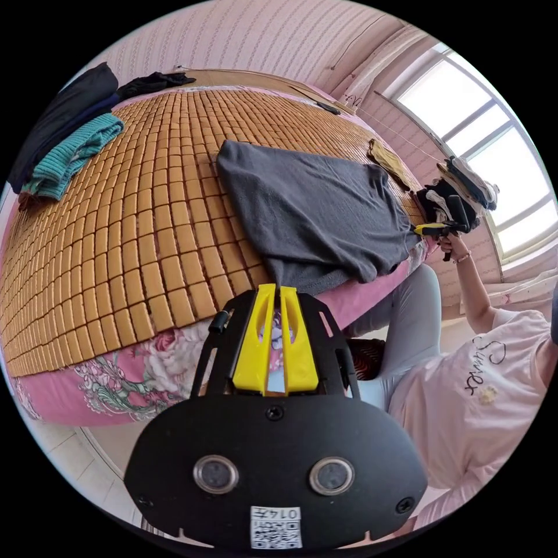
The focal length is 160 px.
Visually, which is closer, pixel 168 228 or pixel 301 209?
pixel 168 228

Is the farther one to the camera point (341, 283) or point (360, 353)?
point (360, 353)

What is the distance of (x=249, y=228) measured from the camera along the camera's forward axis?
0.197 metres

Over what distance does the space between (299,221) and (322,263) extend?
6.5 centimetres

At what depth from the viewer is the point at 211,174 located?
0.672ft

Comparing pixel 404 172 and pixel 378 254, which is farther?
pixel 404 172

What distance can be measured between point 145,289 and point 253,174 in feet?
0.675

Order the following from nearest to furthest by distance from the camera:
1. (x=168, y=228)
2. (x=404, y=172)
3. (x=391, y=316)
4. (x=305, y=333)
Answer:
(x=305, y=333)
(x=168, y=228)
(x=391, y=316)
(x=404, y=172)

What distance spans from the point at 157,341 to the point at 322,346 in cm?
16.1

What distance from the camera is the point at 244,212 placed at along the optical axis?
0.198m

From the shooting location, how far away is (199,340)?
151 millimetres

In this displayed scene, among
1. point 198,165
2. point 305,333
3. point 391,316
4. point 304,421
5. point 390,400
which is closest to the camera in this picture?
point 304,421

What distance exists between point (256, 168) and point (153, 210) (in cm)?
17.1

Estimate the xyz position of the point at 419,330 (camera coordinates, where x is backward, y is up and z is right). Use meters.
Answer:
(-0.384, -0.142, 0.430)

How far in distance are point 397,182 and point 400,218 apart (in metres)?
0.310

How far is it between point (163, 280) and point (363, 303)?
29.6 cm

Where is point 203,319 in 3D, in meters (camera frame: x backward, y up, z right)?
(-0.158, -0.037, -0.080)

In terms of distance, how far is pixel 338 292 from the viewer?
0.772 feet

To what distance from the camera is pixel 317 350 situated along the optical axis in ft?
0.240

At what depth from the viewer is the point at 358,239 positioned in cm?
27.1

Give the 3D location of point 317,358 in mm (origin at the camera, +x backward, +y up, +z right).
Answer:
(-70, -34, 17)

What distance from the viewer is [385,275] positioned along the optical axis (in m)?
0.295

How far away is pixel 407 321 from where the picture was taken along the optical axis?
16.55 inches
